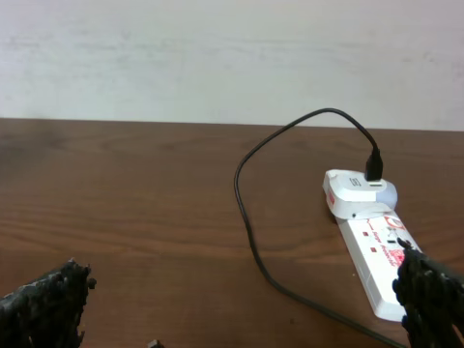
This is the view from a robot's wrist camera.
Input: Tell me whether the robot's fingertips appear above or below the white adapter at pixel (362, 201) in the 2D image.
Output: Below.
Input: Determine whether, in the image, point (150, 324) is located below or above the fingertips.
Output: Below.
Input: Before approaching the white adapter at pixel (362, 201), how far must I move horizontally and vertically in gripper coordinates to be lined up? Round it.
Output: Right by 13 cm, down by 9 cm.
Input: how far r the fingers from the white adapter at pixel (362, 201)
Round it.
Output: 27 cm.
